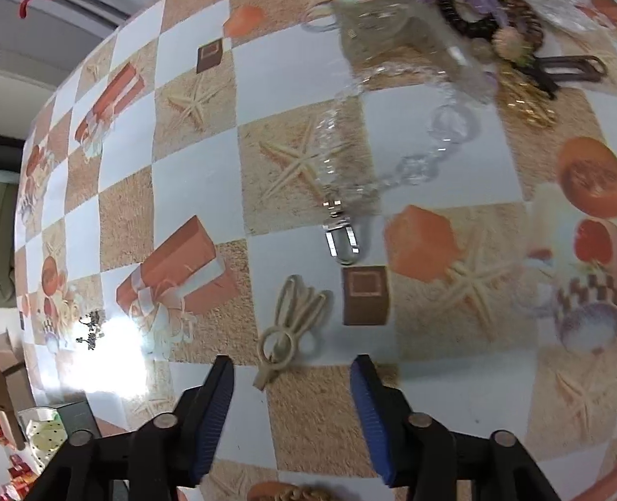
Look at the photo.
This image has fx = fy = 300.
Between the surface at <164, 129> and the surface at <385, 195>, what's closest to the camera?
the surface at <385, 195>
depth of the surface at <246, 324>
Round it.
6 inches
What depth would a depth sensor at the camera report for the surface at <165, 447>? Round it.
2 inches
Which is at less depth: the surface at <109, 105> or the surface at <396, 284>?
the surface at <396, 284>
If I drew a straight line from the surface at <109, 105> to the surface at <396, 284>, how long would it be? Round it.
10 inches
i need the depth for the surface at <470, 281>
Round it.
4 inches
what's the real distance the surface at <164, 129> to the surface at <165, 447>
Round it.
7 inches
